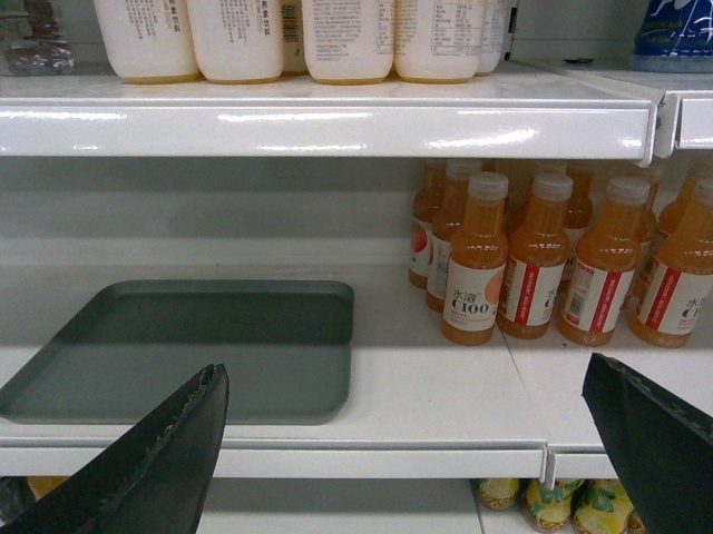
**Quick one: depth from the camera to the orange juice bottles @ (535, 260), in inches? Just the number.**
19.4

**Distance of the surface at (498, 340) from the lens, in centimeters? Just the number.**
53.3

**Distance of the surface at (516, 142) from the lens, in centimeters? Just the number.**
25.8

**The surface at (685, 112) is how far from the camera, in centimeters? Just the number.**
24.7

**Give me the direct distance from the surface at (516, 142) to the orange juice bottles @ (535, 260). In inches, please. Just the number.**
10.3

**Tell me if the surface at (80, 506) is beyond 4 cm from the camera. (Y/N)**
Y.

